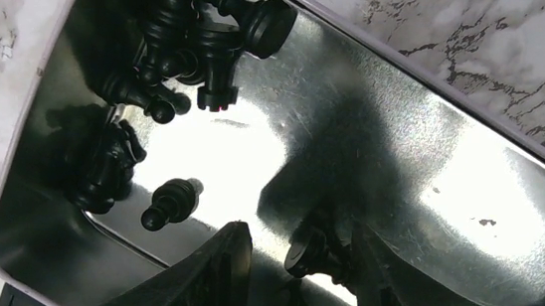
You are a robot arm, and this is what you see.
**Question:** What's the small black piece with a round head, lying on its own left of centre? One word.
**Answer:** Pawn

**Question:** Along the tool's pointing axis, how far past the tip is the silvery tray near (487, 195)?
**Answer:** 0.013 m.

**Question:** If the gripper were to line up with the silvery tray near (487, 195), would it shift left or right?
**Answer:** Right.

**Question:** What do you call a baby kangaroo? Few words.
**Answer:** A joey

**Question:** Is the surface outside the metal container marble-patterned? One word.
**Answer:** Yes

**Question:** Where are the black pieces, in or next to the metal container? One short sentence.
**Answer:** The black pieces are in the metal container.

